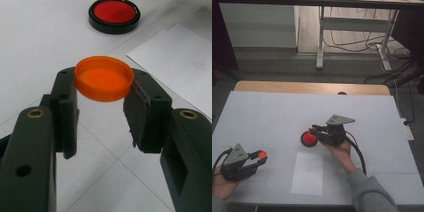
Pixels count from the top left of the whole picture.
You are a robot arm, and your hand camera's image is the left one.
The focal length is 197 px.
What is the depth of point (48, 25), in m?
0.262
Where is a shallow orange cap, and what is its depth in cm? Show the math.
Position in the image: (104, 78)
Endpoints: (75, 79), (133, 79)
Size in the image = 133 − 75 = 58 px
Actual size ≈ 3.1 cm
Depth = focal length × actual size ÷ size in the image = 197 × 3.1 ÷ 58 = 10.5 cm
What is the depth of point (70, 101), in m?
0.082
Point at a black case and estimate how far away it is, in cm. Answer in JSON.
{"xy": [113, 12], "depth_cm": 26.0}
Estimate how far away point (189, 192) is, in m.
0.063
